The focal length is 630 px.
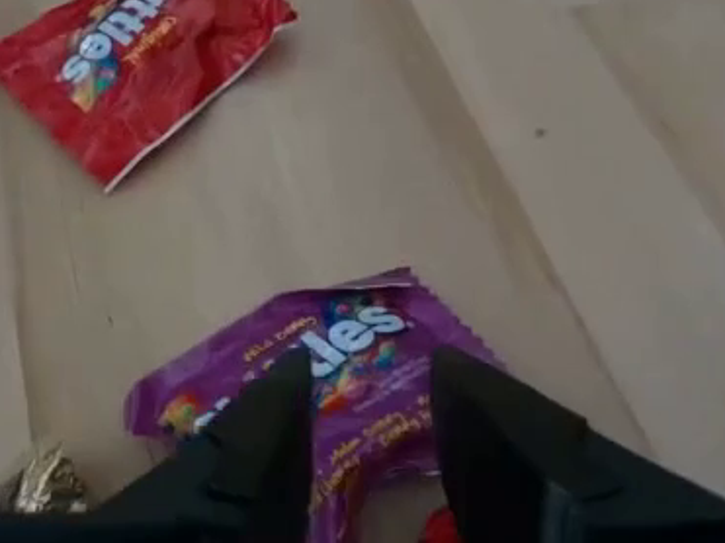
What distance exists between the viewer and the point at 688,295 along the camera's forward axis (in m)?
0.17

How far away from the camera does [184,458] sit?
0.07 m

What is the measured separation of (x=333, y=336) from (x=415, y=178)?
2.23 inches

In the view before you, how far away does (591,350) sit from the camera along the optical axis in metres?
0.16

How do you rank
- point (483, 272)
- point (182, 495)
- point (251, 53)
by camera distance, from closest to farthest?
point (182, 495), point (483, 272), point (251, 53)

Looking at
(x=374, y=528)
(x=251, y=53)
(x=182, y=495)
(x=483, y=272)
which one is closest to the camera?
(x=182, y=495)

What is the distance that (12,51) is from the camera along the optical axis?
0.19 meters

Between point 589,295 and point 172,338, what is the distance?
107 millimetres

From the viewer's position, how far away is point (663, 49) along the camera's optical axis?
0.20 m

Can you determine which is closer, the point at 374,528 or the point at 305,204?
the point at 374,528

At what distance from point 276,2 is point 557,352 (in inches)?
5.19

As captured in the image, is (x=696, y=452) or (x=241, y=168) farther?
(x=241, y=168)

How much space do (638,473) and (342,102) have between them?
0.15m

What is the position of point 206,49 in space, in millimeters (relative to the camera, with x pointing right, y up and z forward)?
(-47, 67, 186)

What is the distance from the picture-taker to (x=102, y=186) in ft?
0.58

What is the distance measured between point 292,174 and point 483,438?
0.12 m

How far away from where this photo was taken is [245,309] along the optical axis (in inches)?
6.40

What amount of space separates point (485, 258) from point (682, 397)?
0.187 ft

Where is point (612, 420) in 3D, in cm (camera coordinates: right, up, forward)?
(5.9, -3.5, 15.5)

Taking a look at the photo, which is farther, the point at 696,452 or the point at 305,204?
the point at 305,204

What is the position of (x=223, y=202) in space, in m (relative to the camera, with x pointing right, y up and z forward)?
(-0.039, 0.020, 0.176)

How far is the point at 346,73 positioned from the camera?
0.20 m

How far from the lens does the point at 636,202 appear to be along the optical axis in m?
0.18
